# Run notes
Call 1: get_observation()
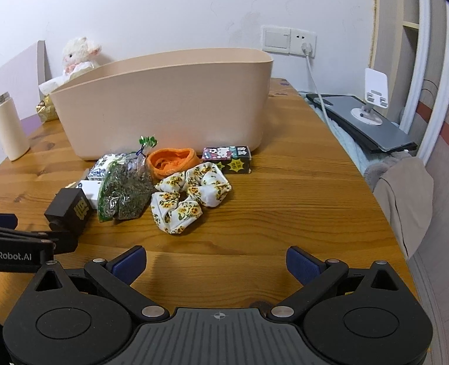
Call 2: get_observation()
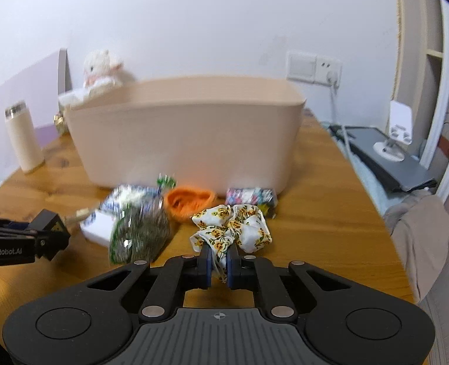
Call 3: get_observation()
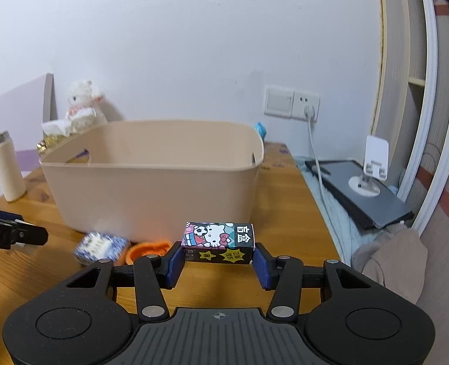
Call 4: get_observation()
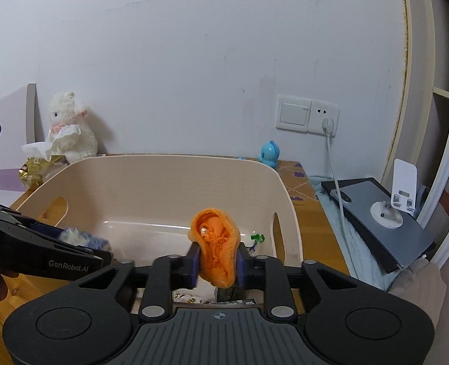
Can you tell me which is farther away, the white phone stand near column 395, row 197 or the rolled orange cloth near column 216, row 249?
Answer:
The white phone stand.
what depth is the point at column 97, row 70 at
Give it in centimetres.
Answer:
48.4 cm, roughly.
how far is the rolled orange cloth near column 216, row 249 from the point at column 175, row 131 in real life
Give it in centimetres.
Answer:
They're about 49.8 cm apart.
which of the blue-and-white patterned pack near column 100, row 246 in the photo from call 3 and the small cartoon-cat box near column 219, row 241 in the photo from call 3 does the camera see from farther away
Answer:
I think the blue-and-white patterned pack.
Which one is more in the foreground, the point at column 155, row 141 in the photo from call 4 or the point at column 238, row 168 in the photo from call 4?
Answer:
I'd say the point at column 238, row 168 in the photo from call 4.
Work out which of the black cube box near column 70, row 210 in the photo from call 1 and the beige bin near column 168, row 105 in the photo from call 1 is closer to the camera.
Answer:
the black cube box
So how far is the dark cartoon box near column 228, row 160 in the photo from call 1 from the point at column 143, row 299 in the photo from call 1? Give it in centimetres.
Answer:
Roughly 18.7 cm in a straight line.
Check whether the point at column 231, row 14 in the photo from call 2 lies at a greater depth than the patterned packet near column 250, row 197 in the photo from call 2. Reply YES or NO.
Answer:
YES
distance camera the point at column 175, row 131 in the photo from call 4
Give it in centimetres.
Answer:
Looks like 57.7 cm.
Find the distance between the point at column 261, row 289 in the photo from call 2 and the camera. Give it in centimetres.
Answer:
It's about 6.7 cm away.
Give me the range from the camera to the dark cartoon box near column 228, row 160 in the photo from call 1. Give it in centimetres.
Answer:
Looks like 23.4 cm.
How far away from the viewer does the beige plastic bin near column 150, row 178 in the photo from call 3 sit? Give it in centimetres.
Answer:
That's 19.8 cm.
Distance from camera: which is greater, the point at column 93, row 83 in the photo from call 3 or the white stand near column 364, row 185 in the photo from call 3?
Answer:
the point at column 93, row 83 in the photo from call 3
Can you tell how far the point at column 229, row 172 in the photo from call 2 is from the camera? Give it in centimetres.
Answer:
The point at column 229, row 172 in the photo from call 2 sits about 22.5 cm away.
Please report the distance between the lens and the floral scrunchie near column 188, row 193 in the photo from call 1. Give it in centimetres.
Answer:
The depth is 19.7 cm.
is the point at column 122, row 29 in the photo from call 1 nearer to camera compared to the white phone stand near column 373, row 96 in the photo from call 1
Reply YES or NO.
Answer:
NO
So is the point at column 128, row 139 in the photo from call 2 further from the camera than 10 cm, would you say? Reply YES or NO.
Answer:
YES
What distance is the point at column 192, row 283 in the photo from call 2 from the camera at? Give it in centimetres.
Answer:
8.9 cm.
